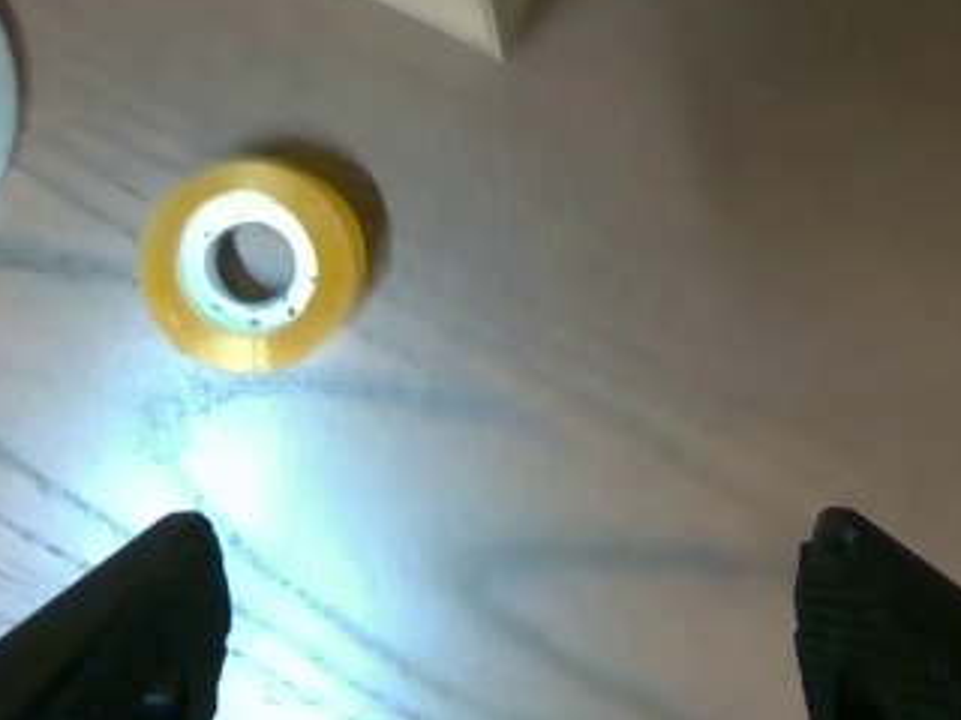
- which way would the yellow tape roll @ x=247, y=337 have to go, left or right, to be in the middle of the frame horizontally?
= right
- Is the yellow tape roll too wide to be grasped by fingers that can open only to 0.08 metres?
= Nope.
